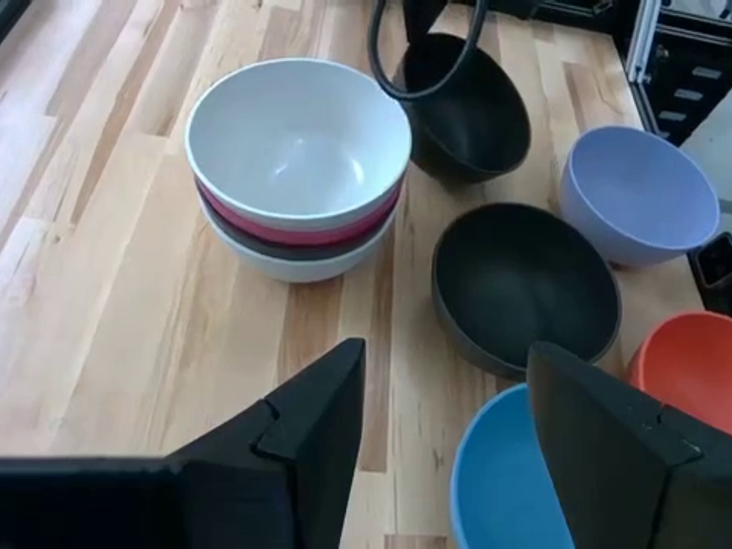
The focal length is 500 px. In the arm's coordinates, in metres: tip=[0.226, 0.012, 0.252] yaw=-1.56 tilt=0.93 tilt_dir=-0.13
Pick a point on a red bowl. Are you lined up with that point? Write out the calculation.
Red bowl: pixel (706, 365)
Where the gripper would land if lowered vertically: (353, 521)
Error right in the picture ≈ 0.291 m
Error up in the picture ≈ 0.123 m
Picture right, in the arm's axes = (cos(yaw), sin(yaw)) = (cos(-1.56), sin(-1.56)) = (0.011, -1.000)
Picture up, in the arm's axes = (-sin(yaw), cos(yaw)) = (1.000, 0.011)
Move = error right * picture right + error up * picture up = 0.291 * (0.011, -1.000) + 0.123 * (1.000, 0.011) = (0.126, -0.290) m
Target = tip + move = (0.226, 0.012) + (0.126, -0.290) = (0.352, -0.278) m
Length of the move = sqrt(0.126^2 + (-0.290)^2) = 0.316 m
Lined up (within 0.02 m)? 0.316 >= 0.02, so no
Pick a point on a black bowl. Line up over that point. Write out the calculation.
Black bowl: pixel (523, 284)
Where the gripper would land if lowered vertically: (353, 521)
Error right in the picture ≈ 0.136 m
Error up in the picture ≈ 0.191 m
Picture right, in the arm's axes = (cos(yaw), sin(yaw)) = (cos(-1.56), sin(-1.56)) = (0.011, -1.000)
Picture up, in the arm's axes = (-sin(yaw), cos(yaw)) = (1.000, 0.011)
Move = error right * picture right + error up * picture up = 0.136 * (0.011, -1.000) + 0.191 * (1.000, 0.011) = (0.192, -0.134) m
Target = tip + move = (0.226, 0.012) + (0.192, -0.134) = (0.418, -0.122) m
Length of the move = sqrt(0.192^2 + (-0.134)^2) = 0.234 m
Lined up already (within 0.02 m)? 0.234 >= 0.02, so no
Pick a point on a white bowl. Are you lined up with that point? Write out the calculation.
White bowl: pixel (296, 138)
Where the gripper would land if lowered vertically: (353, 521)
Error right in the picture ≈ -0.071 m
Error up in the picture ≈ 0.266 m
Picture right, in the arm's axes = (cos(yaw), sin(yaw)) = (cos(-1.56), sin(-1.56)) = (0.011, -1.000)
Picture up, in the arm's axes = (-sin(yaw), cos(yaw)) = (1.000, 0.011)
Move = error right * picture right + error up * picture up = -0.071 * (0.011, -1.000) + 0.266 * (1.000, 0.011) = (0.265, 0.074) m
Target = tip + move = (0.226, 0.012) + (0.265, 0.074) = (0.491, 0.086) m
Length of the move = sqrt(0.265^2 + 0.074^2) = 0.275 m
Lined up (within 0.02 m)? 0.275 >= 0.02, so no
